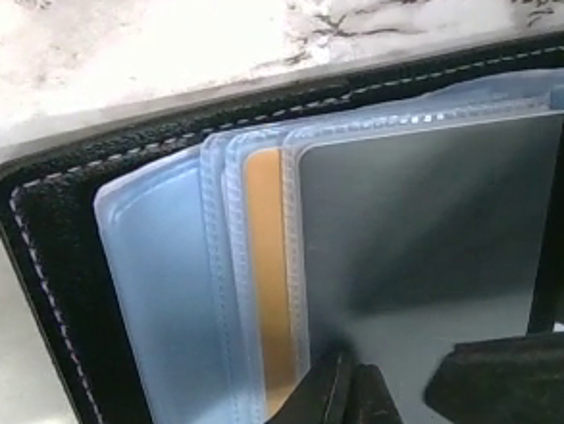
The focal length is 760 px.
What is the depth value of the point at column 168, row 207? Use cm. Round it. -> The depth is 12 centimetres.
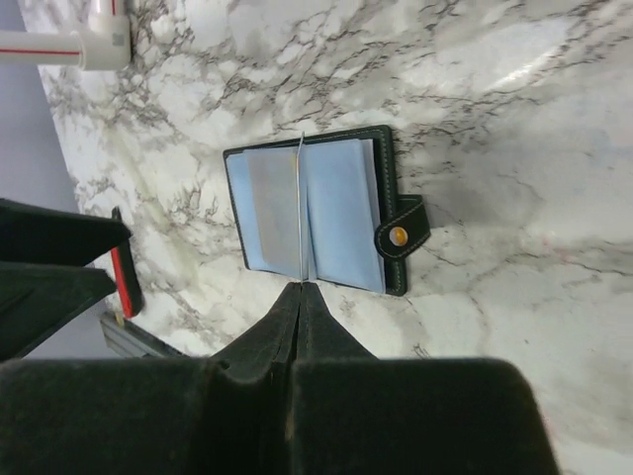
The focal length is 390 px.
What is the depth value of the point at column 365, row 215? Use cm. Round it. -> The depth is 23 centimetres.
